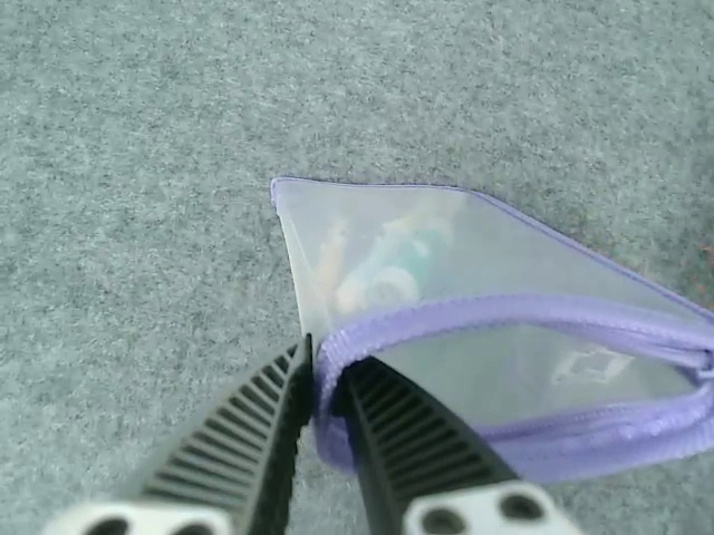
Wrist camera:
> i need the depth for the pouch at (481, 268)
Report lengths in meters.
about 0.294 m
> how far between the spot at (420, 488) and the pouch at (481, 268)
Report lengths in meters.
about 0.225 m
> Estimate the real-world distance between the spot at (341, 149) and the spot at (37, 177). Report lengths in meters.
about 0.179 m
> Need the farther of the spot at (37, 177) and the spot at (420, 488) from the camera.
the spot at (37, 177)
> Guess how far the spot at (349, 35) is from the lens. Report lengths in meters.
about 0.338 m
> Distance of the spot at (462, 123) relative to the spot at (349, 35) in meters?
about 0.096 m
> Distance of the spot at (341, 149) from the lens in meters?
about 0.320 m
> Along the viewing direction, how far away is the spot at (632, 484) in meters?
about 0.299 m
